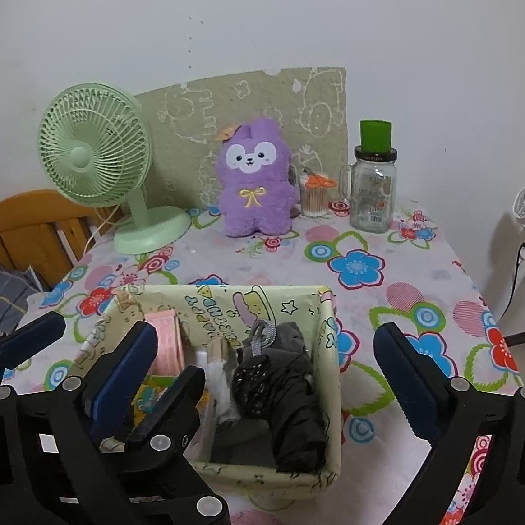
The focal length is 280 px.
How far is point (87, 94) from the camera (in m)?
0.302
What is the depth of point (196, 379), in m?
0.108
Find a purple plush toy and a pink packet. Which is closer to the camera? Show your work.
Purple plush toy: at (258, 198), depth ≈ 46.3 cm
Pink packet: at (168, 363), depth ≈ 22.8 cm
Compare the depths: 22.8 < 46.3
Answer: pink packet
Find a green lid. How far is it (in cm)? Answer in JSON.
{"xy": [375, 133], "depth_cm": 37.9}
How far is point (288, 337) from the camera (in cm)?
21.1
